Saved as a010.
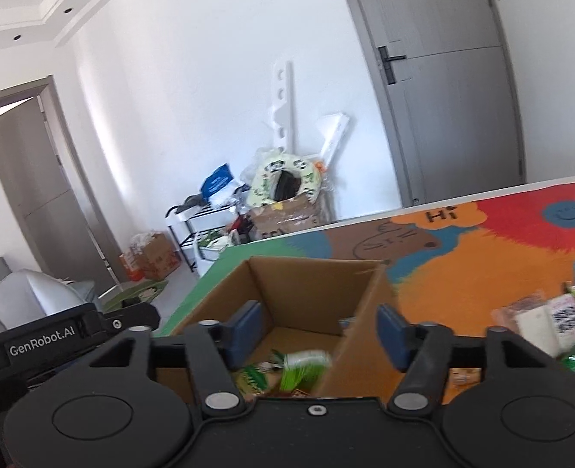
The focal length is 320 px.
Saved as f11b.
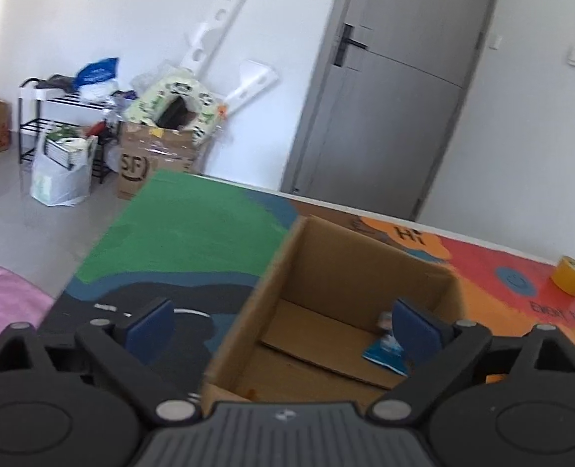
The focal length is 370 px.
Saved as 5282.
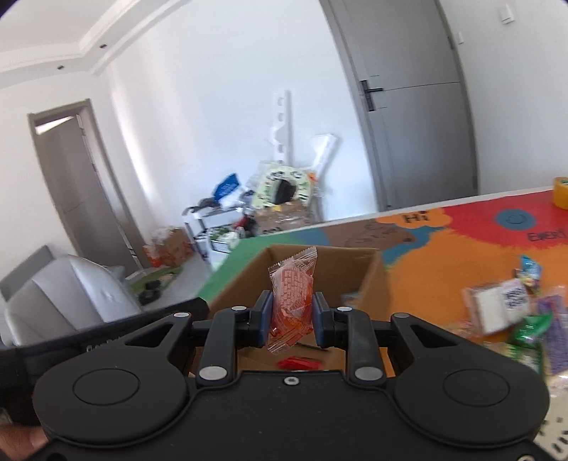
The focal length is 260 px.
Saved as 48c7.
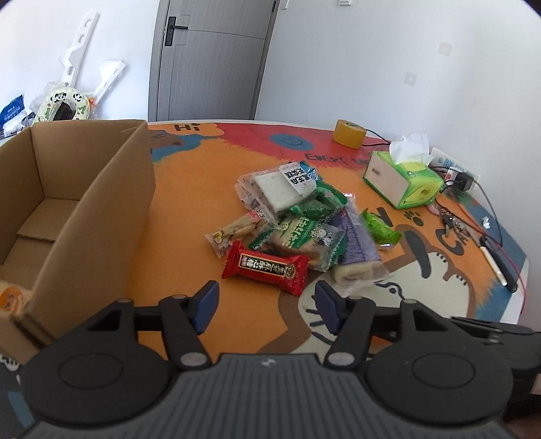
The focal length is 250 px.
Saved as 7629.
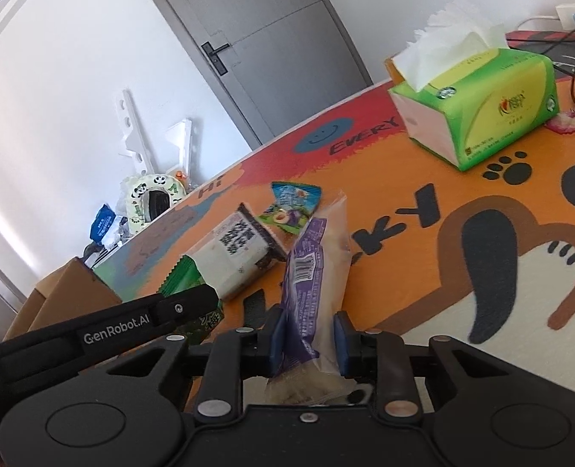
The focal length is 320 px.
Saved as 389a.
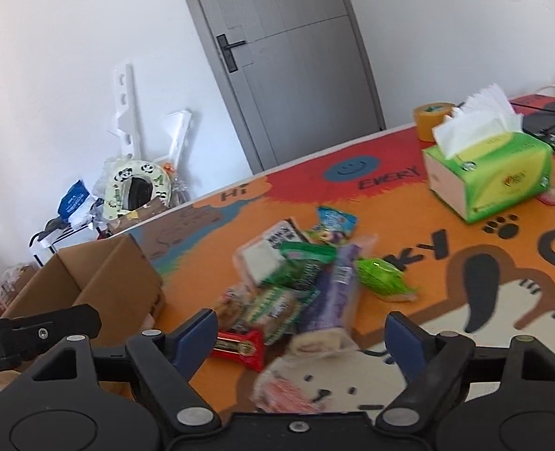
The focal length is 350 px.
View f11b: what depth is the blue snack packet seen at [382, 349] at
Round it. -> 32 cm.
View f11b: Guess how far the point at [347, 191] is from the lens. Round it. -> 211 cm.
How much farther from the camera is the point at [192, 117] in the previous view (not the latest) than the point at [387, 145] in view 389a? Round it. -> 118 cm.
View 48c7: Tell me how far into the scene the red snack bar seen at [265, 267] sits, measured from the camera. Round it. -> 20 cm.
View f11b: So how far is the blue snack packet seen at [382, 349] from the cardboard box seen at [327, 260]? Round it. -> 10 cm.
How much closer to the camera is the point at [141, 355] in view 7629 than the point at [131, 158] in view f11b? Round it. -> 156 cm.
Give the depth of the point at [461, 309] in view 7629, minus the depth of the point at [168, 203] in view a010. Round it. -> -229 cm.
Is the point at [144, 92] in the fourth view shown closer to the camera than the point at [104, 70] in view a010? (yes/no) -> Yes.
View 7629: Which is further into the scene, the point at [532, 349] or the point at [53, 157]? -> The point at [53, 157].
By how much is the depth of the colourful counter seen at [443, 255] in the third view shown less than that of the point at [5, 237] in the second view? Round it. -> 89 cm.
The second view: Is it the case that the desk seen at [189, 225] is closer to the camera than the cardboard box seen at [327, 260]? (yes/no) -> No.
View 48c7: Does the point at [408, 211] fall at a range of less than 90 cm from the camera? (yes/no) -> Yes.
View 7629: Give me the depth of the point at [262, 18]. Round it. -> 154 cm.
